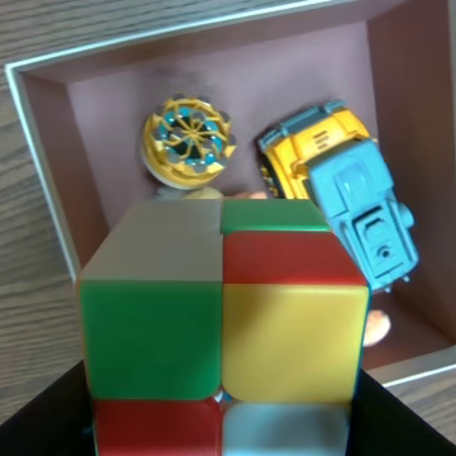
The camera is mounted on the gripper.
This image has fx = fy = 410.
Q1. Determine the physical width of the small gold round toy.
A1. 5.2 cm

Q2. Farther one, the small gold round toy or the colourful puzzle cube?
A2. The small gold round toy

